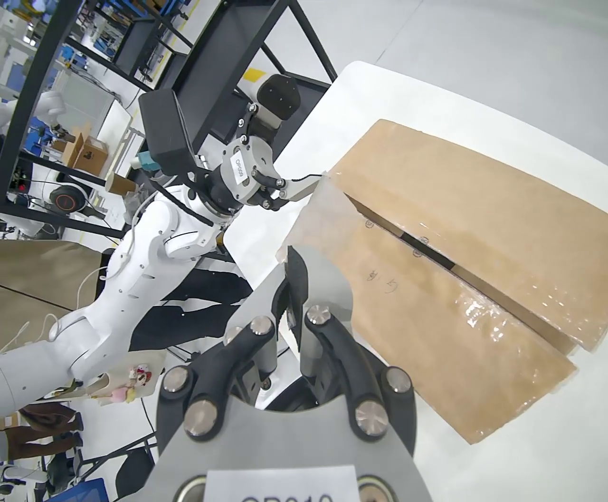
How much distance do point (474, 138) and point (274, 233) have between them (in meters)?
0.461

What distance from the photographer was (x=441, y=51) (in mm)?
1048

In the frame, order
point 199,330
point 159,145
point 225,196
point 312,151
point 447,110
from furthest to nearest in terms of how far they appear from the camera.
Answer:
point 199,330 → point 312,151 → point 447,110 → point 225,196 → point 159,145

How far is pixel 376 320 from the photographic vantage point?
0.269 meters

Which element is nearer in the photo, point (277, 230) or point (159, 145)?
point (159, 145)

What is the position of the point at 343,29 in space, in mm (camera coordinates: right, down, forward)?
(344, -1489, 1409)

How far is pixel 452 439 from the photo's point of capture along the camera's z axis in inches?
13.10

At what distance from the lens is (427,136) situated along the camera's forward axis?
276 millimetres

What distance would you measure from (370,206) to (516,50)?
1.362m

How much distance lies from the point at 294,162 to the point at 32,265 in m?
0.766

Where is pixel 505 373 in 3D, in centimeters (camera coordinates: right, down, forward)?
(19.6, 10.9, 19.7)

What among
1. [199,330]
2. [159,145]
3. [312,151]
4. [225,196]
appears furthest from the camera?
[199,330]

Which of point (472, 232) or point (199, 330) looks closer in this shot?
point (472, 232)

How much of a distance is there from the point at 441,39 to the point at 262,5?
3.454 ft

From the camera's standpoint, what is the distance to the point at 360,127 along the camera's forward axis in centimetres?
52.1

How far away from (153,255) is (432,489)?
1.835ft

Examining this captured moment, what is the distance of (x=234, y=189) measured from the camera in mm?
282

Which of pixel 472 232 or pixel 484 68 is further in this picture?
pixel 484 68

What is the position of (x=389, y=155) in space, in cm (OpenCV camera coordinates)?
(12.8, -12.9, 29.6)

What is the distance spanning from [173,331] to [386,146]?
0.859 meters

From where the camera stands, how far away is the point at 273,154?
0.951 meters

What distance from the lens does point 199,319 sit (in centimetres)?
92.9

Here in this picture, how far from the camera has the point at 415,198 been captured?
267 millimetres
